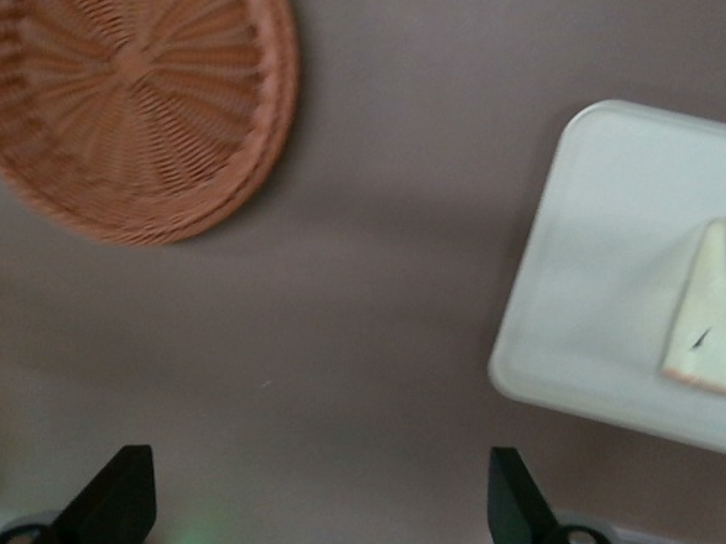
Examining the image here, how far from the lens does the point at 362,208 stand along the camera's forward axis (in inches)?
19.48

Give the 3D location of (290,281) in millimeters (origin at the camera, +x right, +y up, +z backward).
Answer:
(-67, -9, -528)

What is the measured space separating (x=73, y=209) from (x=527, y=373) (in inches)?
16.84

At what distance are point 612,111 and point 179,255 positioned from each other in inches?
15.57

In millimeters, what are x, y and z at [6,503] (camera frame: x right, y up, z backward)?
(-426, -278, -680)

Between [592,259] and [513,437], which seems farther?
[513,437]

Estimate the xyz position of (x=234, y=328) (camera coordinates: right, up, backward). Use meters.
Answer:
(-0.124, -0.055, -0.553)

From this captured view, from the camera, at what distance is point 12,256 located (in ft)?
1.866

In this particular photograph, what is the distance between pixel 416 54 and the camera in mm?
449

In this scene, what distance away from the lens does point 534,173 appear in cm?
46.3

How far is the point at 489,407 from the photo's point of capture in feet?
1.761

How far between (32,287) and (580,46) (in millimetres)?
555

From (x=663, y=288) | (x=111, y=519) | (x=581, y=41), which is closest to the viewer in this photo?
(x=111, y=519)

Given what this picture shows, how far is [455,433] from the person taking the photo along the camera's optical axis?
552 millimetres

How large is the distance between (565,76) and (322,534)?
0.515 m

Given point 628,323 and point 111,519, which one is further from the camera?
point 628,323

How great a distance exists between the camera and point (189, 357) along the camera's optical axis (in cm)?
57.3

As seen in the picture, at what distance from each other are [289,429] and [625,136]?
0.412 metres

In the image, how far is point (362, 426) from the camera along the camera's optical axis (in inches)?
22.27

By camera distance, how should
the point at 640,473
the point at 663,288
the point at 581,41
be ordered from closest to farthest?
the point at 581,41
the point at 663,288
the point at 640,473

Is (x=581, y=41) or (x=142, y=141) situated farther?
(x=142, y=141)

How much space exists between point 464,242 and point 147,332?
1.073ft

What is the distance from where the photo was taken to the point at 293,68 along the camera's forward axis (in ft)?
1.378
